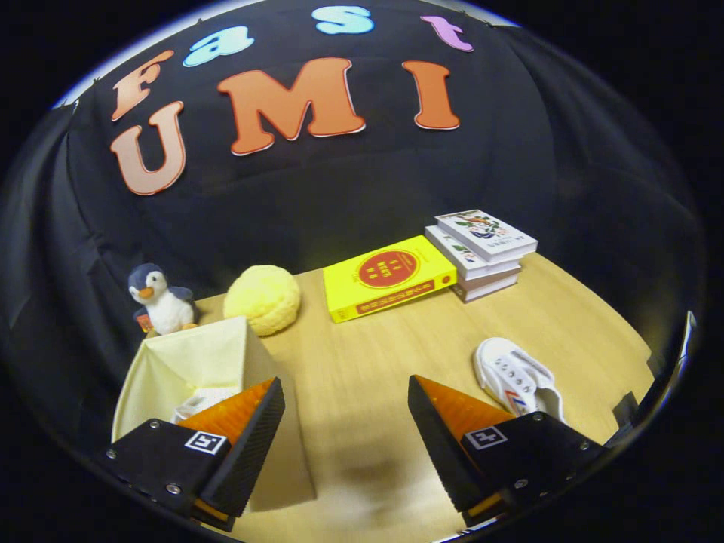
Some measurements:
The z-distance from the camera to the spot at (470, 128) is 584 millimeters.
A string stretched from the spot at (470, 128) to the spot at (412, 118) would measure 199 millimeters.
A string stretched from the spot at (301, 330) to the spot at (364, 409) would measure 219 millimeters.
In camera coordinates, the spot at (389, 415) has a depth of 268 millimeters.
From where the picture was taken, the spot at (285, 110) is about 470 millimeters away.
The spot at (364, 409) sits 282 millimeters from the camera.
From where the picture was taken, the spot at (412, 118) is about 546 millimeters away.
By my estimate, the spot at (245, 115) is 450 millimeters from the camera.
